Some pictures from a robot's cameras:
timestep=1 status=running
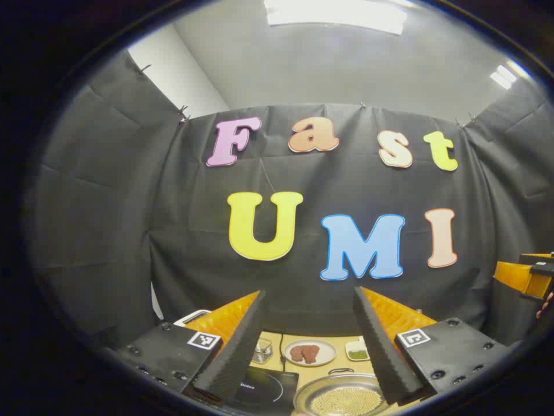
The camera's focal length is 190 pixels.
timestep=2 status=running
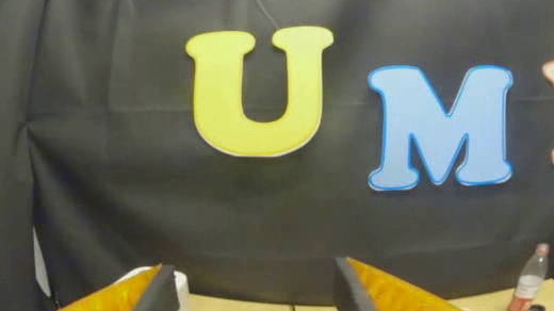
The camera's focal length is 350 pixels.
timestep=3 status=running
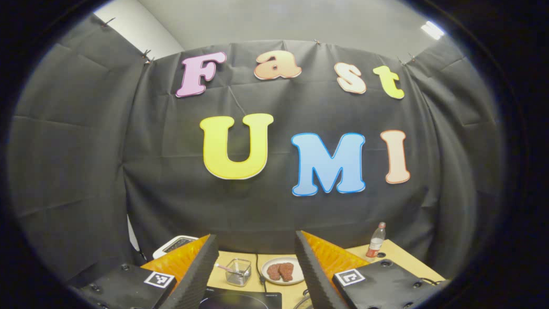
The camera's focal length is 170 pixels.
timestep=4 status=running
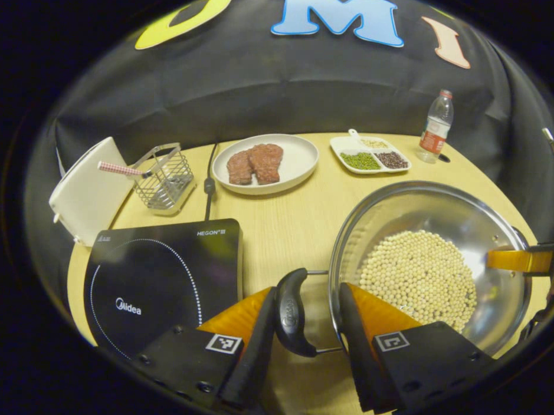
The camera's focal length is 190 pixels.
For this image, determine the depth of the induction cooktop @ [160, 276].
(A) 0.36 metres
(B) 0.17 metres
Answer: (B)
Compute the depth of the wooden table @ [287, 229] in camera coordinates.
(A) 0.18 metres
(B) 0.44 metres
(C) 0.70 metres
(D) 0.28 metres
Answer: (D)
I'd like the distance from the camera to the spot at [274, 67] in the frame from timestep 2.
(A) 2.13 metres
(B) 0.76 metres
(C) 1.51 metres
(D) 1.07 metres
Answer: (B)
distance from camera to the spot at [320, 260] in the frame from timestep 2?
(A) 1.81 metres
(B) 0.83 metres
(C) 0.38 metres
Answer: (B)
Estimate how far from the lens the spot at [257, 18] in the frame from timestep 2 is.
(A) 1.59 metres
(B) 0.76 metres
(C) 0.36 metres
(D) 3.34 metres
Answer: (B)
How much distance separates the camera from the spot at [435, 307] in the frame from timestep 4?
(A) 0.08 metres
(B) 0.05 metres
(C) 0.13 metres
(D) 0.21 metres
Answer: (C)
